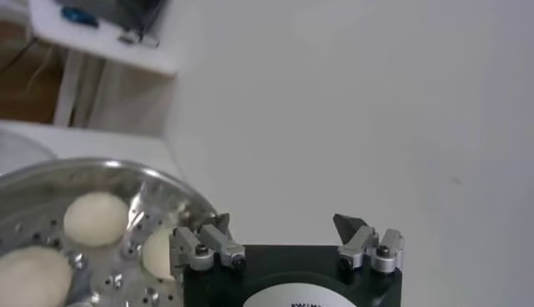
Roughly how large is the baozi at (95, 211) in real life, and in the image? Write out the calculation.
Actual span ~ 7.5 cm
Endpoints: (95, 192), (95, 247)
Span in pixels = 247 - 192 = 55 px
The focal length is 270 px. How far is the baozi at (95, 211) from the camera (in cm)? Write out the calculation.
Distance = focal length * actual span / span in pixels = 270 * 7.5 / 55 = 36.8 cm
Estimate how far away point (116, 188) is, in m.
0.428
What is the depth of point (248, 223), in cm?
60.6
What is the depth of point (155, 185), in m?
0.443
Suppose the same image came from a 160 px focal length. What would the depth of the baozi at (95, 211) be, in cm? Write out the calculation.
Distance = focal length * actual span / span in pixels = 160 * 7.5 / 55 = 21.8 cm
